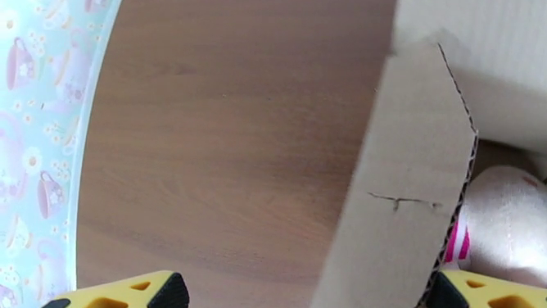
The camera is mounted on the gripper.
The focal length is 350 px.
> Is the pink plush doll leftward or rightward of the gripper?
right
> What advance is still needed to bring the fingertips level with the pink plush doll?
6.8 cm
